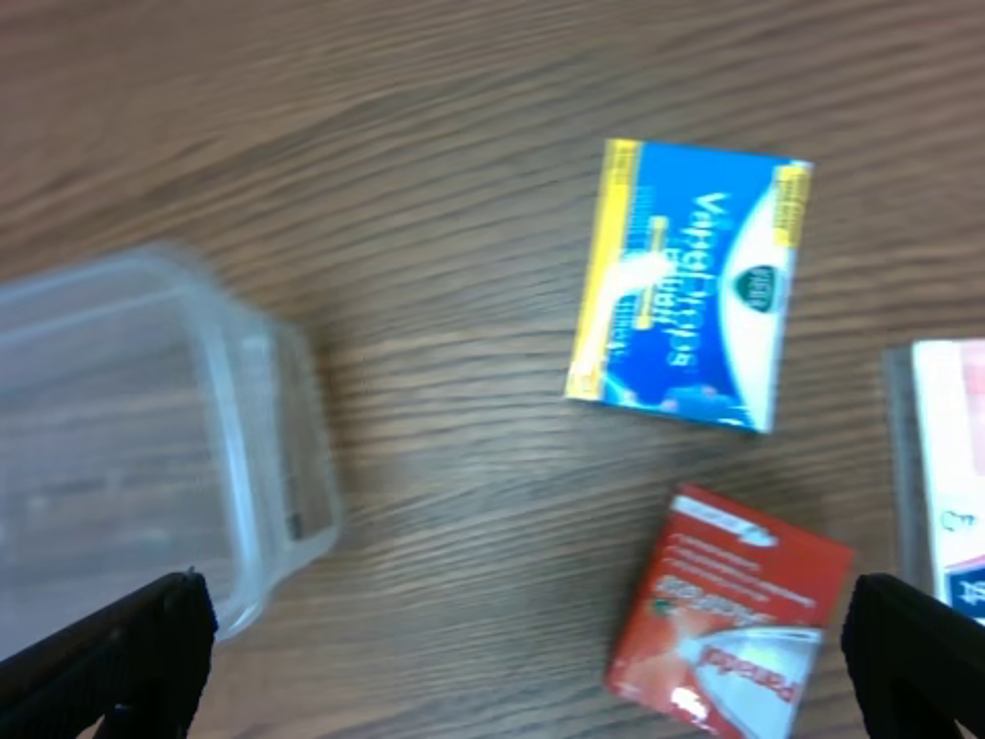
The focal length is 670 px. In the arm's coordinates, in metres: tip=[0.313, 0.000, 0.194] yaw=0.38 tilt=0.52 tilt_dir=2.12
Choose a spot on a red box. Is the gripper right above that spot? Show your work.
Red box: at (741, 584)
Spot straight below the gripper: (563, 481)
Error right in the image ≈ 0.069 m
Error up in the image ≈ -0.035 m
Image right, in the arm's axes = (cos(yaw), sin(yaw)) = (cos(0.38), sin(0.38)) = (0.929, 0.371)
Image up, in the arm's axes = (-sin(yaw), cos(yaw)) = (-0.371, 0.929)
Move = error right · image right + error up · image up = 0.069 · (0.929, 0.371) + (-0.035) · (-0.371, 0.929) = (0.077, -0.007) m
Target = tip + move = (0.313, 0.000) + (0.077, -0.007) = (0.390, -0.007) m
Distance to move = √(0.077² + (-0.007)²) = 0.077 m
Lined up (within 0.02 m)? 0.077 ≥ 0.02, so no
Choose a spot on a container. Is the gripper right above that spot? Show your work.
Container: at (99, 444)
Spot straight below the gripper: (563, 481)
Error right in the image ≈ -0.227 m
Error up in the image ≈ 0.013 m
Image right, in the arm's axes = (cos(yaw), sin(yaw)) = (cos(0.38), sin(0.38)) = (0.929, 0.371)
Image up, in the arm's axes = (-sin(yaw), cos(yaw)) = (-0.371, 0.929)
Move = error right · image right + error up · image up = -0.227 · (0.929, 0.371) + 0.013 · (-0.371, 0.929) = (-0.216, -0.072) m
Target = tip + move = (0.313, 0.000) + (-0.216, -0.072) = (0.097, -0.072) m
Distance to move = √((-0.216)² + (-0.072)²) = 0.228 m
Lined up (within 0.02 m)? 0.228 ≥ 0.02, so no
